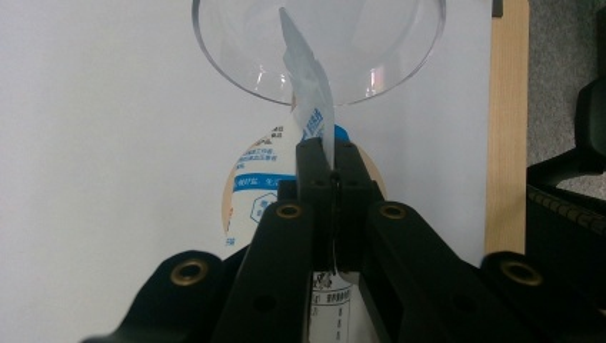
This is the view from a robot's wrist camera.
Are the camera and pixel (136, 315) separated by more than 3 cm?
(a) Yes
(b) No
a
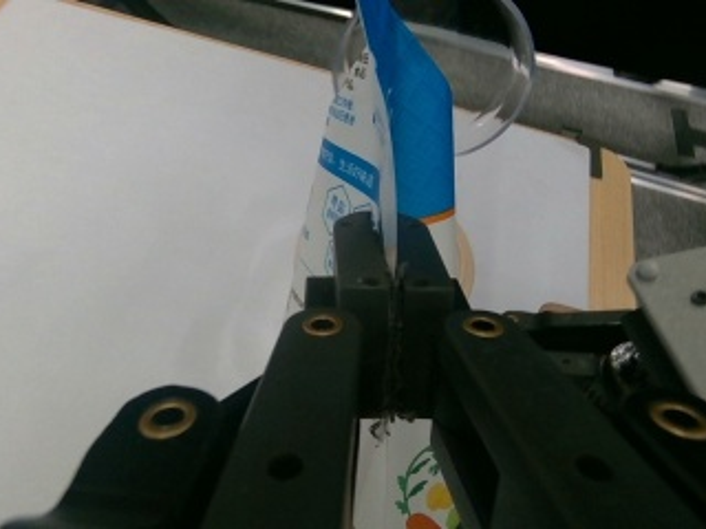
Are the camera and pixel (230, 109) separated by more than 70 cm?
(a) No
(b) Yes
a
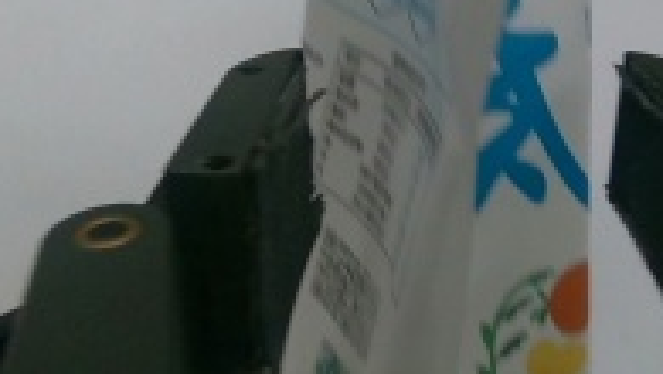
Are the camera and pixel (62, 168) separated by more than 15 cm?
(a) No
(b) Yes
b
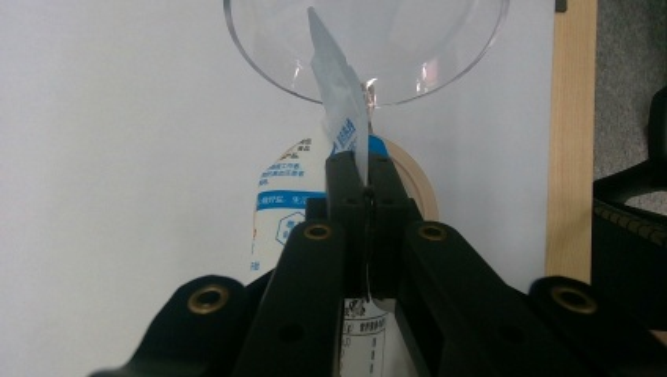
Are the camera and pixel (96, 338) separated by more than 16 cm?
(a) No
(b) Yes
b
